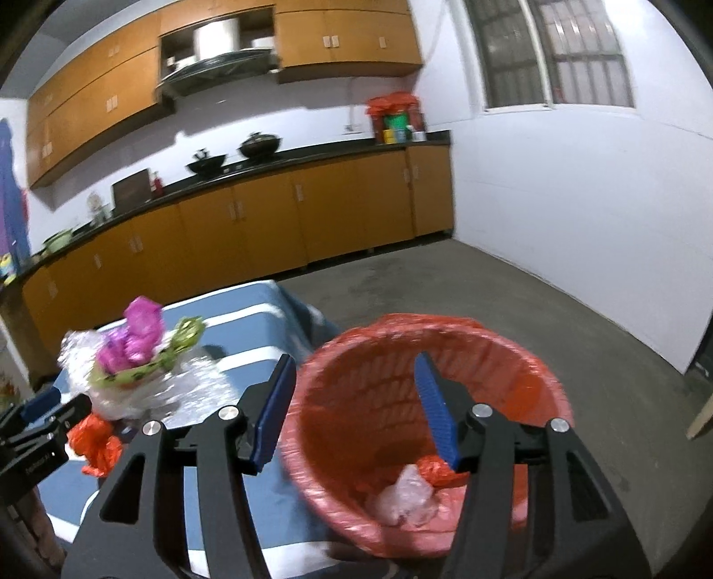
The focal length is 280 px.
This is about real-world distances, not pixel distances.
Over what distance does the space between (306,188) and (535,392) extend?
1656mm

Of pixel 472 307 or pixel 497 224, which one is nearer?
pixel 472 307

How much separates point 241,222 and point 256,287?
4.032 feet

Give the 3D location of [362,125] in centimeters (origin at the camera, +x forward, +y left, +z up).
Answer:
(205.4, -5.1, 139.8)

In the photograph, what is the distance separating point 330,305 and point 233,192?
920 millimetres

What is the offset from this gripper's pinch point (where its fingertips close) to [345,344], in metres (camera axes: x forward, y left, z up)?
(0.200, 0.014, -0.030)

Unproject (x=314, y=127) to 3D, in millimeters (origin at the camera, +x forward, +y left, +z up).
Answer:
(1952, 341, 1328)

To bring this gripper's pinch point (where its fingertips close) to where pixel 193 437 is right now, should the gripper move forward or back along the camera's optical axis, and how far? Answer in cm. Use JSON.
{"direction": "back", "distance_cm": 6.8}

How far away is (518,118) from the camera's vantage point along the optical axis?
111.3 centimetres

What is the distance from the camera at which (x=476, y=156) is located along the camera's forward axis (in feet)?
5.143

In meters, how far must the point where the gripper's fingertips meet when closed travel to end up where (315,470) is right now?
0.131

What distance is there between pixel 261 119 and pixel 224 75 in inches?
20.14

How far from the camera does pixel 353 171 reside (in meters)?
1.667

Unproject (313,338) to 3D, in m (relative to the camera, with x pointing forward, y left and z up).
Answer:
(0.692, 0.110, -0.125)

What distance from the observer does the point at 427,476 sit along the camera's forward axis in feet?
1.161

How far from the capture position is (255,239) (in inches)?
65.03

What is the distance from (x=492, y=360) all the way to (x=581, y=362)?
84.8 centimetres

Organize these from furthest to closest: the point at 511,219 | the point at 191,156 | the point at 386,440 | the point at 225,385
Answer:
1. the point at 191,156
2. the point at 511,219
3. the point at 386,440
4. the point at 225,385

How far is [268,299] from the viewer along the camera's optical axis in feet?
1.622

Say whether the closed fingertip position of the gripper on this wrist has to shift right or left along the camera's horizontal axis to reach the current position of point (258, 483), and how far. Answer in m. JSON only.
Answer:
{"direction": "left", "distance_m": 0.084}

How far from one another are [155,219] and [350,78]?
1.901m

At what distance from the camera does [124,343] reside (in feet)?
0.793

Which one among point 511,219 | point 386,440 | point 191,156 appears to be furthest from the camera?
point 191,156

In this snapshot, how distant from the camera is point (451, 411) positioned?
76mm

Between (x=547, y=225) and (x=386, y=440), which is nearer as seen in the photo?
(x=386, y=440)

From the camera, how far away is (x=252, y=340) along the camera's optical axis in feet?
1.227

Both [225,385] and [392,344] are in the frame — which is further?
[392,344]
